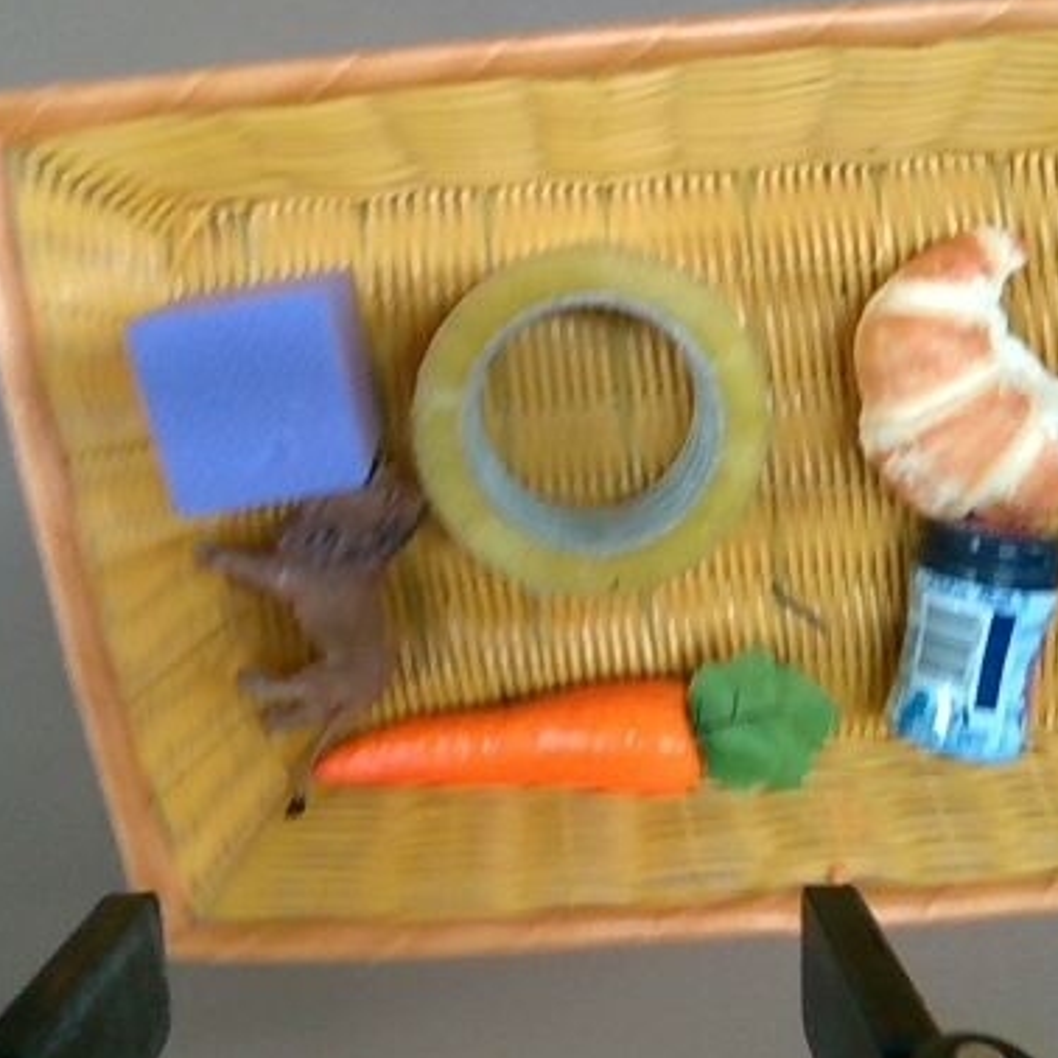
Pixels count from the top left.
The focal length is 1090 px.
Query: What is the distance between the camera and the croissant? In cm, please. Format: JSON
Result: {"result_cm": 33.8}
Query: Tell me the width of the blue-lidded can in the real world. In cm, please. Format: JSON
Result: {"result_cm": 4.3}
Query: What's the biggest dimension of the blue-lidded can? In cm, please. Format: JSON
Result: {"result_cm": 7.5}
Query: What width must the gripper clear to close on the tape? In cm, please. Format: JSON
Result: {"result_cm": 11.0}
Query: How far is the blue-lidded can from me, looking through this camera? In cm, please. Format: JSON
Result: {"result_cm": 35.4}
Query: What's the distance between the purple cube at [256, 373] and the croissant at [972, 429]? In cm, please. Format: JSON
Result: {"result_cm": 22.0}
